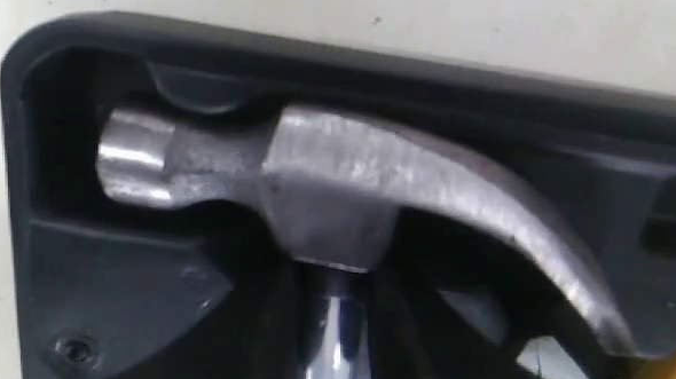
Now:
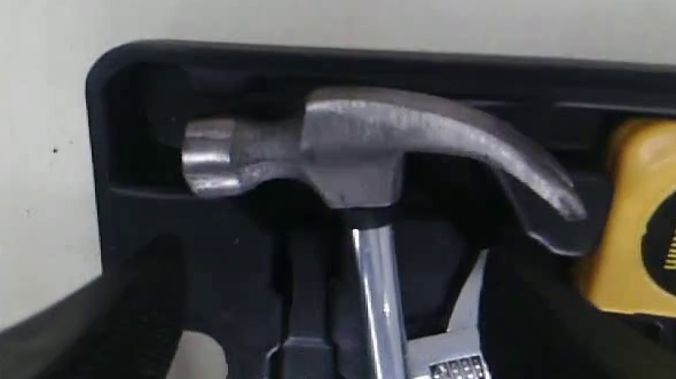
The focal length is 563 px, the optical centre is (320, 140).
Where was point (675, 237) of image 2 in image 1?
out of view
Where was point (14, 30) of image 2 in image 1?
out of view
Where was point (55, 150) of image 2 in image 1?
out of view
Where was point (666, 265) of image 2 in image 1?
out of view
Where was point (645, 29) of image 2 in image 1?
out of view
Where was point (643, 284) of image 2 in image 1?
out of view
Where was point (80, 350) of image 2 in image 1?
on the gripper
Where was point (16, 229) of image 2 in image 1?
out of view
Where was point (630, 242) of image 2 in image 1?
out of view
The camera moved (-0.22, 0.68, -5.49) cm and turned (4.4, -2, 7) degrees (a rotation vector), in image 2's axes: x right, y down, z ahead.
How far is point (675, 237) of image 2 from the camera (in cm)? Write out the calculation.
In image 1: out of view, so can't triangulate
Depth ≈ 15.3 cm
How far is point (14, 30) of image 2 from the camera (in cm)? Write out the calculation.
In image 1: out of view, so can't triangulate
Depth ≈ 17.7 cm
